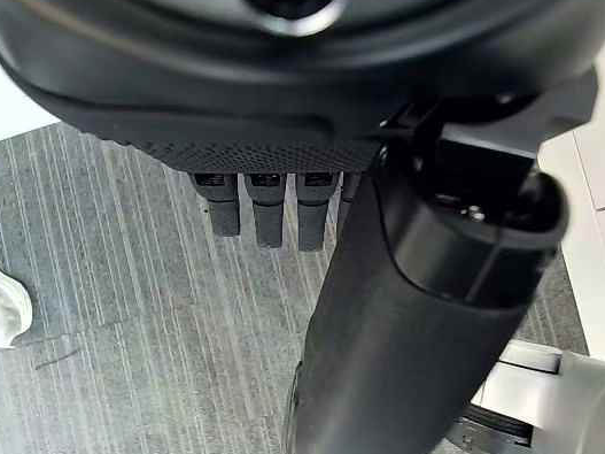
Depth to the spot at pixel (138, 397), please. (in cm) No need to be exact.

64

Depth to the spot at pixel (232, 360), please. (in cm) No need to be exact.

62

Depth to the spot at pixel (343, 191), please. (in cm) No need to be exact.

12

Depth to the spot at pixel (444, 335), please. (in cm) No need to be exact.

6

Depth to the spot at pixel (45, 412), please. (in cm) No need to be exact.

65

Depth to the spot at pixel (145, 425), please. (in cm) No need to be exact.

63

